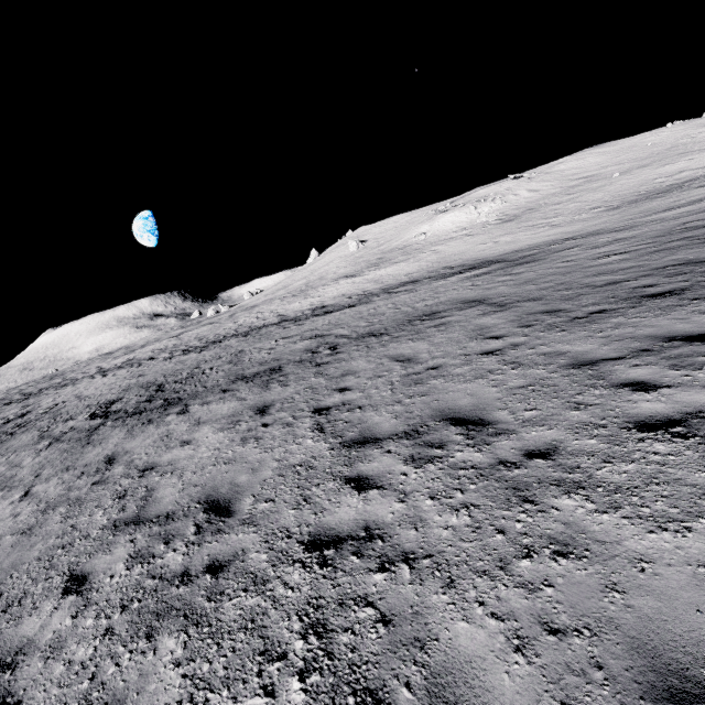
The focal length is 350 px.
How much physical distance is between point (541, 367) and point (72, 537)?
29.0ft

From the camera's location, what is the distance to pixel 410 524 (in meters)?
3.88

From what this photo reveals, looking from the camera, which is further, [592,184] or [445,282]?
[592,184]

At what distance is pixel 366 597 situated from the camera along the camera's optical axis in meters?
3.21

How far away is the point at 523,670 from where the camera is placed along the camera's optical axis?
234cm

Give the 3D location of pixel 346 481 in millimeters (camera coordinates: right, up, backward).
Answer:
(-87, -1849, -5035)

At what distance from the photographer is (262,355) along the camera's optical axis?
17422mm

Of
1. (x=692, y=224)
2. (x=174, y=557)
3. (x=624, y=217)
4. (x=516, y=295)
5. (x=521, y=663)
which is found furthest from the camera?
(x=624, y=217)

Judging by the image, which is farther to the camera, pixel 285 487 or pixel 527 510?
pixel 285 487

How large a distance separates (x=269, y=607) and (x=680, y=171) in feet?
153

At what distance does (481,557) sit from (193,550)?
12.0ft

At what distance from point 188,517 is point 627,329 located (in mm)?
8590

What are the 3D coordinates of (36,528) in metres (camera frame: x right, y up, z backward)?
(-6.13, -3.41, -6.85)

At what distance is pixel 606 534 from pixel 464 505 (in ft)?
4.23

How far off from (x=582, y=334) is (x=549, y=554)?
578 centimetres

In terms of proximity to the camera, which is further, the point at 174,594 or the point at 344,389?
the point at 344,389

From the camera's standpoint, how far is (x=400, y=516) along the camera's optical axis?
13.3ft

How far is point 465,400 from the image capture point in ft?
20.5

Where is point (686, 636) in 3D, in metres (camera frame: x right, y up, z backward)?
(2.12, -1.80, -2.24)

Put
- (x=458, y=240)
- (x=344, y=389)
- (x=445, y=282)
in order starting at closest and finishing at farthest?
(x=344, y=389) < (x=445, y=282) < (x=458, y=240)

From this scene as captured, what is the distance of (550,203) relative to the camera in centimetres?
4041

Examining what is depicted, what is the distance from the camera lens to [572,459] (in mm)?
4027

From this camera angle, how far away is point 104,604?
4.23 m
